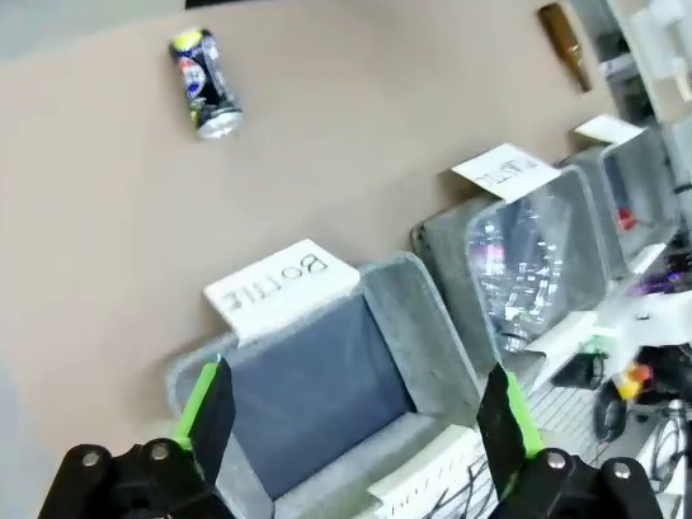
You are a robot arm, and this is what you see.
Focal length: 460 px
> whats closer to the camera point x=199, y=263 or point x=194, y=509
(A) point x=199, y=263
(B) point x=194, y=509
B
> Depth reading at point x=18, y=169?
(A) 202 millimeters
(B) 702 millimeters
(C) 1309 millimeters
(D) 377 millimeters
D
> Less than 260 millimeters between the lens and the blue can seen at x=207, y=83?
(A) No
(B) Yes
A
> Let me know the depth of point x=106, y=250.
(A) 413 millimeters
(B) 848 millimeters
A
